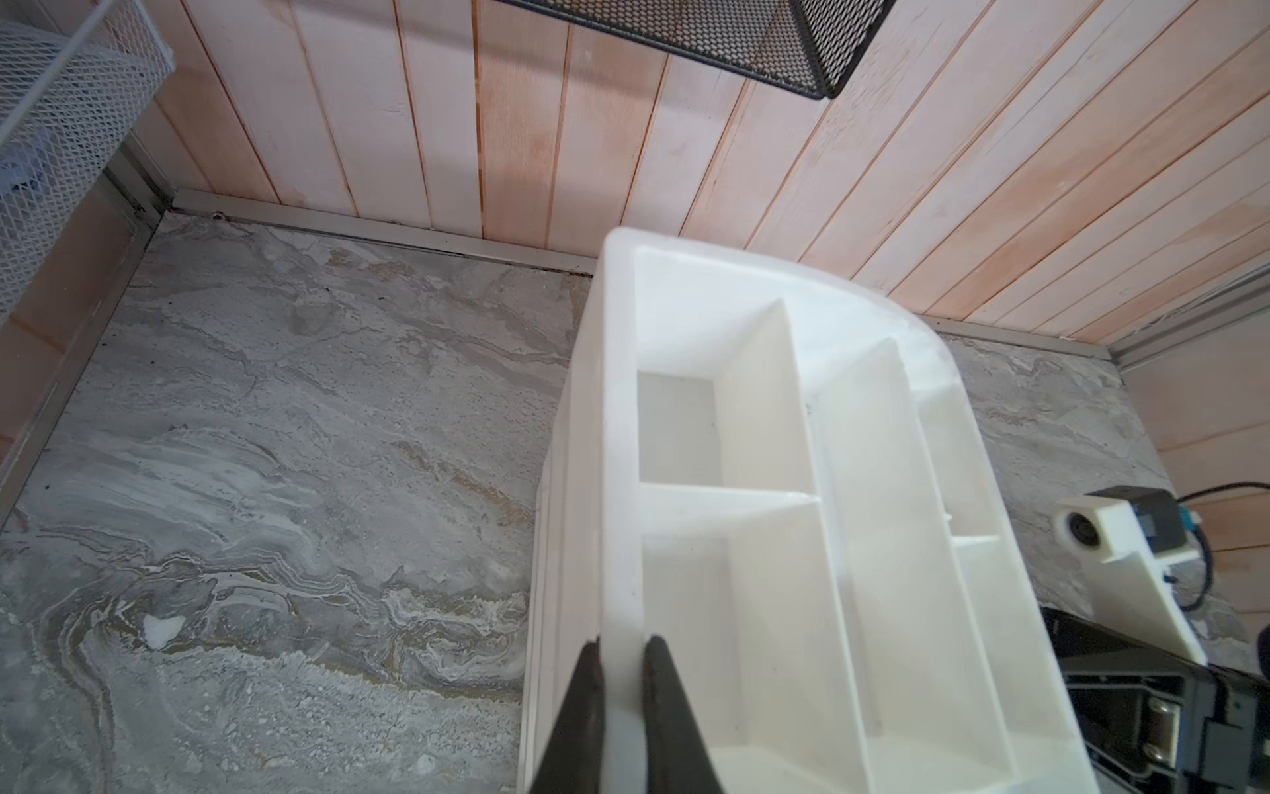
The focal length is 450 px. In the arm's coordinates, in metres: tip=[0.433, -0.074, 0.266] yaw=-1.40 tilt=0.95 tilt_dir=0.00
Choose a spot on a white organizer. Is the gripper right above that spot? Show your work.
White organizer: pixel (791, 514)
Going straight down, the gripper lands at: (624, 658)
Offset right in the image ~ 0.070 m
Offset up in the image ~ 0.041 m
Image right, in the arm's axes = (cos(yaw), sin(yaw)) = (cos(-1.40), sin(-1.40)) = (0.170, -0.985)
Image up, in the arm's axes = (-sin(yaw), cos(yaw)) = (0.985, 0.170)
Move = offset right * image right + offset up * image up = 0.070 * (0.170, -0.985) + 0.041 * (0.985, 0.170) = (0.052, -0.062) m
New position = tip + move = (0.433, -0.074) + (0.052, -0.062) = (0.485, -0.136) m
Length of the move = sqrt(0.052**2 + (-0.062)**2) = 0.081 m
Lined up (within 0.02 m)? 0.081 >= 0.02, so no
